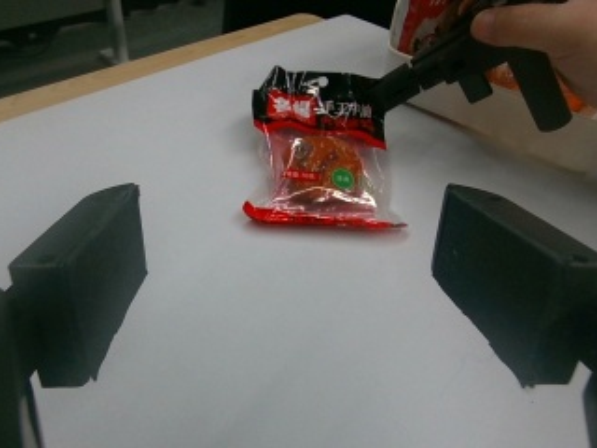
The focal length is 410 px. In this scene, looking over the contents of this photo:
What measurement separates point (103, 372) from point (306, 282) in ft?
0.405

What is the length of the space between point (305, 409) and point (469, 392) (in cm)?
8.8

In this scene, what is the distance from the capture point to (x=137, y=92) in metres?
0.383

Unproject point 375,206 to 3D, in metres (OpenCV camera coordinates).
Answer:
(0.056, -0.013, 0.303)

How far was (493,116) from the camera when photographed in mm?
388

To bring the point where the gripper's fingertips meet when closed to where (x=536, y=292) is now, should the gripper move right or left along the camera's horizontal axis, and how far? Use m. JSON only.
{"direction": "right", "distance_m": 0.049}

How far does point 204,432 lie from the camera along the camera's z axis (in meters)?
0.182

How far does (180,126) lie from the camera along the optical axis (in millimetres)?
353

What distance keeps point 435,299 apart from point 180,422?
0.543 ft

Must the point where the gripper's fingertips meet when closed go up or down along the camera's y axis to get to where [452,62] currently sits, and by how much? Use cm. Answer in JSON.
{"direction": "up", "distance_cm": 11.1}

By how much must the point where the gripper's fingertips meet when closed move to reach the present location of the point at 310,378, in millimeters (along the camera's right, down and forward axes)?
(10, 84, 101)

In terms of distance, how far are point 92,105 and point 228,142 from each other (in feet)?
0.444

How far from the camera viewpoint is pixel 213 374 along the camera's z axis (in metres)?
0.201

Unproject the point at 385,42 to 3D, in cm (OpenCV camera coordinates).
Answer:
(11.7, -24.9, 56.4)

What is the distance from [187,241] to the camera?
0.260 metres

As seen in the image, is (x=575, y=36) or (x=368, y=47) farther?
(x=368, y=47)

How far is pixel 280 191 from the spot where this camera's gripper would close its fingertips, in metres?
0.184

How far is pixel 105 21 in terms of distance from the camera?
2047mm

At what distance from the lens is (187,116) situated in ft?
1.201

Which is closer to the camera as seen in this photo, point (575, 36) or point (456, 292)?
point (456, 292)

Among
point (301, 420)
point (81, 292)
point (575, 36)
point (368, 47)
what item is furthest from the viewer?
point (368, 47)

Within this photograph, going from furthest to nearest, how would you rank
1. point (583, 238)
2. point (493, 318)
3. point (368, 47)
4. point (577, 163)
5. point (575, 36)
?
1. point (368, 47)
2. point (577, 163)
3. point (583, 238)
4. point (575, 36)
5. point (493, 318)

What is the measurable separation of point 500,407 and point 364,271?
0.102 metres

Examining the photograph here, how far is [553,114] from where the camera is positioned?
313 mm

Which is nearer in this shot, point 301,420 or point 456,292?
point 456,292

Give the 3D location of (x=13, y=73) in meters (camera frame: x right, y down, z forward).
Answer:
(-1.204, -0.638, 1.609)
